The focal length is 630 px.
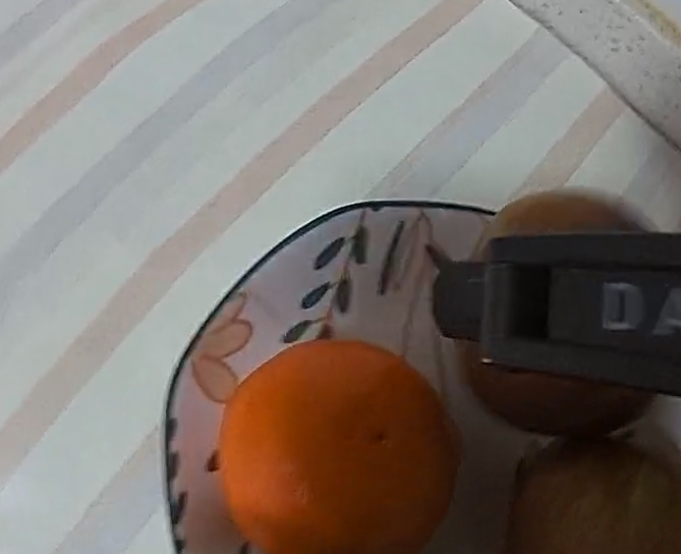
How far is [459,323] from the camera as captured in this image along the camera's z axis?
0.484 ft

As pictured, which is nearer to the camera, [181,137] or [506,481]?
[506,481]

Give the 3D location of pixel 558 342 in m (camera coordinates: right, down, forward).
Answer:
(0.030, 0.008, 0.083)

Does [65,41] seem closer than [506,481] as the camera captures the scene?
No

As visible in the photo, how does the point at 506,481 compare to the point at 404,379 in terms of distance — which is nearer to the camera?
the point at 404,379

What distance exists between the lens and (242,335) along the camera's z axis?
0.583 feet

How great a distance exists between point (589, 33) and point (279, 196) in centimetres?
15.9

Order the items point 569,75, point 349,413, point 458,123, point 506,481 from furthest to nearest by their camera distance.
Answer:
point 569,75 > point 458,123 > point 506,481 > point 349,413

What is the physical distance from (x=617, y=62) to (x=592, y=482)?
19.5 cm

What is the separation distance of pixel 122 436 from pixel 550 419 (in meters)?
0.128

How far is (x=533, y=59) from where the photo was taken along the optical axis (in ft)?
0.857

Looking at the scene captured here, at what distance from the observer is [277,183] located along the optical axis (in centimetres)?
22.0

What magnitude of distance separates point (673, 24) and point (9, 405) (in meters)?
0.297

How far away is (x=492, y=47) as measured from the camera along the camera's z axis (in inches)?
10.19

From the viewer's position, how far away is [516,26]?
10.44 inches

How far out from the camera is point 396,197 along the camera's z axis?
22.6 centimetres

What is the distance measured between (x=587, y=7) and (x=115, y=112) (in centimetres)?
19.9

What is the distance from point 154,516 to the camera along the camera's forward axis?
17.8 centimetres

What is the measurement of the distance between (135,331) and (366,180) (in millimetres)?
97

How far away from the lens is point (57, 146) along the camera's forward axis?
0.212 metres

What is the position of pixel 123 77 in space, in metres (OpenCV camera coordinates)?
(-0.082, -0.080, 0.225)

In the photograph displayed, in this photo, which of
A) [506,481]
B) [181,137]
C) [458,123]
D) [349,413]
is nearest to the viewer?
[349,413]

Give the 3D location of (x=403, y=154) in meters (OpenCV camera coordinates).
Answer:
(0.023, -0.047, 0.233)
